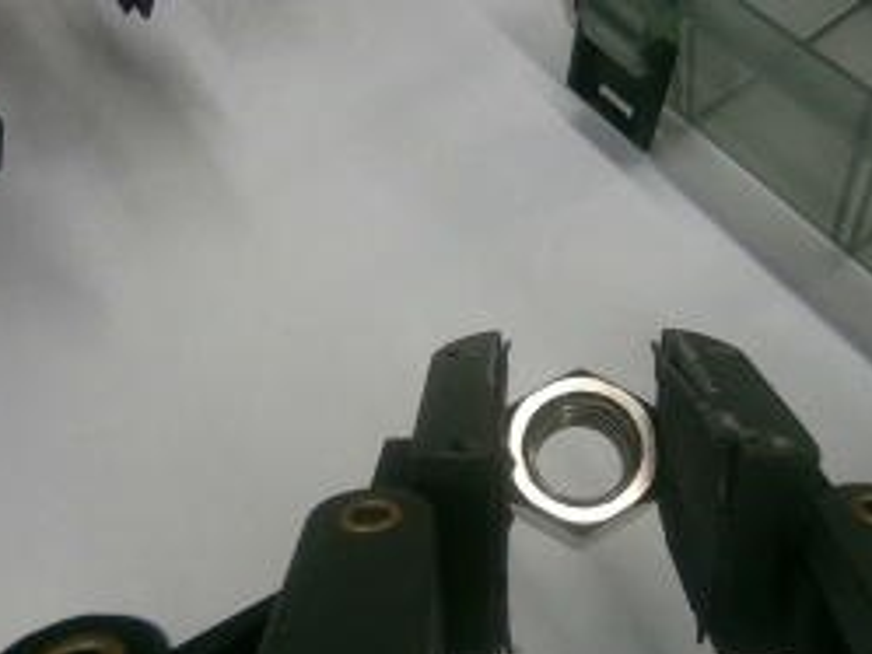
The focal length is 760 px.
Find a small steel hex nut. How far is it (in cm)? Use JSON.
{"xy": [576, 403], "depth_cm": 9.7}
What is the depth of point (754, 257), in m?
0.16
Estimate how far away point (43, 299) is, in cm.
19.4
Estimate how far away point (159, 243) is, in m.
0.19
